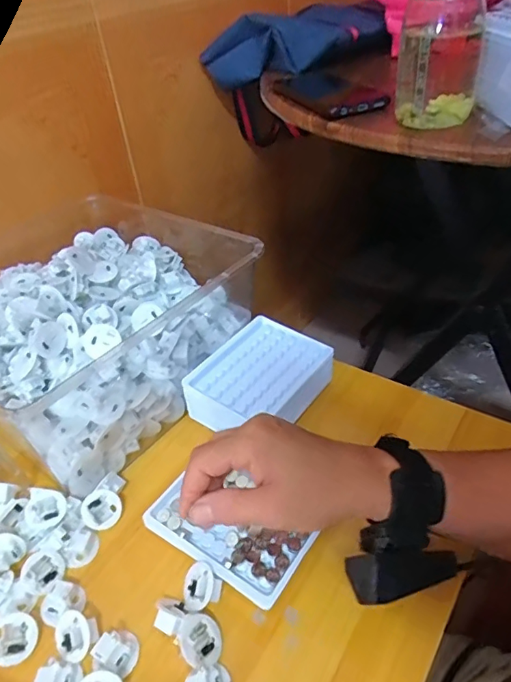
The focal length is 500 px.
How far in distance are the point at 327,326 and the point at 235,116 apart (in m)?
0.65

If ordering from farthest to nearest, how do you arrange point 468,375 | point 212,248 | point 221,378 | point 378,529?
point 468,375 → point 212,248 → point 221,378 → point 378,529

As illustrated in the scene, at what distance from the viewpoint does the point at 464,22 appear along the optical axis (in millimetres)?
441

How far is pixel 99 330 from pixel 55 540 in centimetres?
18.0

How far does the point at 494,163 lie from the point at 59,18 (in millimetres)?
519

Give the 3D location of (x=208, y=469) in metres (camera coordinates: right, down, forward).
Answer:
(-0.031, 0.084, 0.320)

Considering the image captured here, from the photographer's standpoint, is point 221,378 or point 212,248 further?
point 212,248

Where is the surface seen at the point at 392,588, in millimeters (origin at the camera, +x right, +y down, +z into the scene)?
(86, 155, 308)

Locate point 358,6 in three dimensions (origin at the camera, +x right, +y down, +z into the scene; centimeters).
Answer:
(14.5, -47.1, 70.7)

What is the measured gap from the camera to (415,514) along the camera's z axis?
0.32 metres

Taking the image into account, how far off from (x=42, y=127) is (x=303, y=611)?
60.5cm

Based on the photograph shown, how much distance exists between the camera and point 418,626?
345 mm

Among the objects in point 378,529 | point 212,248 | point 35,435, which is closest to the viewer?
point 378,529

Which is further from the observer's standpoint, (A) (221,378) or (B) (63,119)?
(B) (63,119)

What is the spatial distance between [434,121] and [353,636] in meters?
0.47

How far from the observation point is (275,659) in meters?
0.34

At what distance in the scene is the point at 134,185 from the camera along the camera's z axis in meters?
0.75

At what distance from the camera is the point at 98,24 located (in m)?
0.62

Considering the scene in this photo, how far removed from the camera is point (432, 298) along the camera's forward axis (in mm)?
1337

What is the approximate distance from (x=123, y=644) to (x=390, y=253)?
1.18m

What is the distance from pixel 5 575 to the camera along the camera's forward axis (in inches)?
15.18

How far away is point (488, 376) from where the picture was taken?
1.18m

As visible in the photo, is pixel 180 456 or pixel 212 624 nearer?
pixel 212 624
